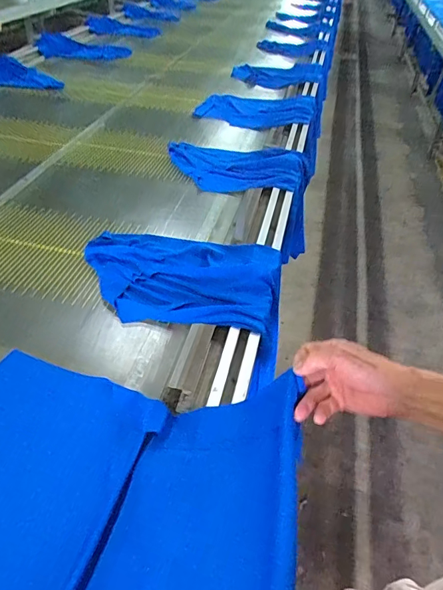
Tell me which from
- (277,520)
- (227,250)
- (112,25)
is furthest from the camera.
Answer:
(112,25)

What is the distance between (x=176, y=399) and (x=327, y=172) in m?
2.22

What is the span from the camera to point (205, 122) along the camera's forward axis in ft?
4.59

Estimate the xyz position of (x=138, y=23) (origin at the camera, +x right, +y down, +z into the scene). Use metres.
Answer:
(-0.473, -1.538, 2.385)

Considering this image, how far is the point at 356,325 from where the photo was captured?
1.85 meters

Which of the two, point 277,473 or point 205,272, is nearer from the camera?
point 277,473

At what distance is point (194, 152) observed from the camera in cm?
117.1

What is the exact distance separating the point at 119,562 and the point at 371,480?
1060 millimetres

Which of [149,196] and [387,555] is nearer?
[149,196]

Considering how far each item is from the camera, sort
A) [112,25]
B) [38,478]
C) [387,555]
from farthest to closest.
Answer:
1. [112,25]
2. [387,555]
3. [38,478]

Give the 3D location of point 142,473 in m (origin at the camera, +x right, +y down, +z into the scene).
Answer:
(-0.101, 0.227, 0.535)

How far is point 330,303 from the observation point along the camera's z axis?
6.120ft

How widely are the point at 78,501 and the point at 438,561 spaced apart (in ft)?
3.74

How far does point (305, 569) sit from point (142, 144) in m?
1.28

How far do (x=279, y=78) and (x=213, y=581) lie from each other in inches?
71.06

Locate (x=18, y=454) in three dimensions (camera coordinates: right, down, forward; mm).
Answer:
(-266, 210, 553)

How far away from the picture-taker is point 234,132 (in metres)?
1.31

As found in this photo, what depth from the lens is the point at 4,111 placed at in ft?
5.27

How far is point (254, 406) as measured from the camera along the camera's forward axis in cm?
50.3

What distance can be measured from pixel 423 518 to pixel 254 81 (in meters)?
1.67

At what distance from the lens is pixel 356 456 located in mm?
1346

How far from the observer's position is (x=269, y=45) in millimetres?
2232

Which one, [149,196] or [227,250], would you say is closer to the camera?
[227,250]
